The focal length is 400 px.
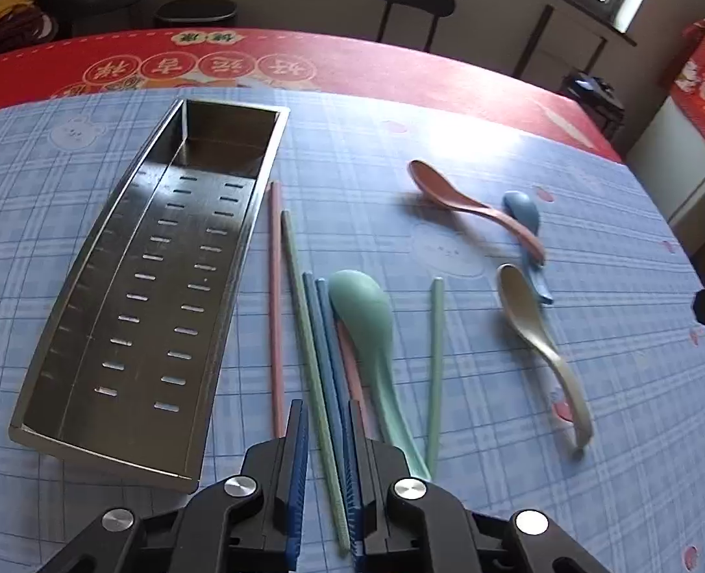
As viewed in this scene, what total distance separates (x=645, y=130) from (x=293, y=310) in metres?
2.310

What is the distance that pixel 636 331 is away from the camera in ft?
1.077

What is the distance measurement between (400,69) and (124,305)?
1.571 ft

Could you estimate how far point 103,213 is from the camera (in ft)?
0.668

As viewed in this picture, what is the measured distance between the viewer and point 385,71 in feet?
1.607

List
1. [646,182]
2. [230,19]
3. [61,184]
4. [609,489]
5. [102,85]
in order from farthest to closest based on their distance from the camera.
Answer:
[646,182], [230,19], [102,85], [61,184], [609,489]

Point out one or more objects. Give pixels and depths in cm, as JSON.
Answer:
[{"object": "steel tray", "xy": [158, 292], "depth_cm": 22.8}, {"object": "teal spoon", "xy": [372, 344], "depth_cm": 23.8}, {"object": "green chopstick", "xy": [310, 344], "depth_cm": 23.3}]

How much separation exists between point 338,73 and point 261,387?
0.406 metres

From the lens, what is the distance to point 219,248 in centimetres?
25.8

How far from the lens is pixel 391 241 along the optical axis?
30.1cm

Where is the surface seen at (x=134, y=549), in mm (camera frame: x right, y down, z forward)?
(-41, 50, 55)

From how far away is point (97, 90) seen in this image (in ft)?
1.114

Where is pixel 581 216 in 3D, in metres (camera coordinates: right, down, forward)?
(0.270, -0.085, 0.411)

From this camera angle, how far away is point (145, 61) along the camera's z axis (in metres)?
0.390

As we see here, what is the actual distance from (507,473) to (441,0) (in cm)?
129.5

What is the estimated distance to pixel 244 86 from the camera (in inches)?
15.30

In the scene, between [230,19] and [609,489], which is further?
[230,19]
